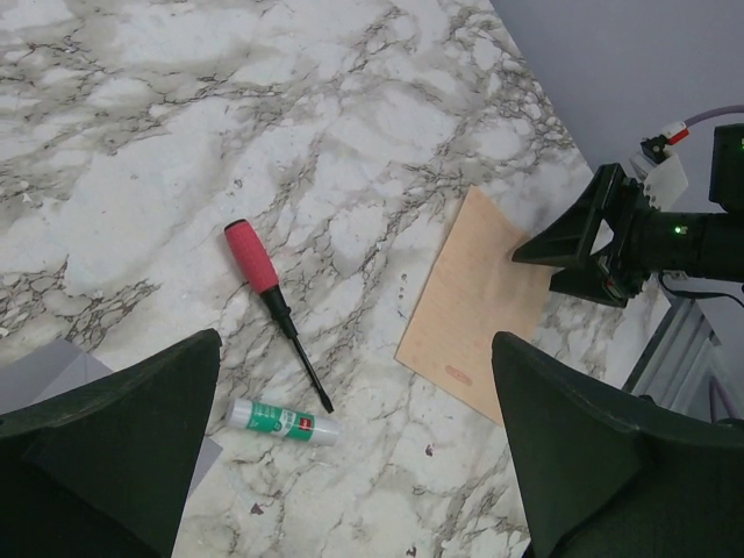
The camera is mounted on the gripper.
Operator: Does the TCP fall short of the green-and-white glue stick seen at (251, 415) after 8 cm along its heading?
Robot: Nope
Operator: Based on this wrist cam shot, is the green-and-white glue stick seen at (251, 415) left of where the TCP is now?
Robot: Yep
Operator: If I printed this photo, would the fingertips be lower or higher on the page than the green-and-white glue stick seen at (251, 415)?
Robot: In the photo, the fingertips appear higher than the green-and-white glue stick seen at (251, 415).
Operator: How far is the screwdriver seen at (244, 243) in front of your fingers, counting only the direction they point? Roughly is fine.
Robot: 16 cm more.
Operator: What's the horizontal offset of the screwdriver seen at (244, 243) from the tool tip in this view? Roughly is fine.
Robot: Looks like 9 cm to the left.
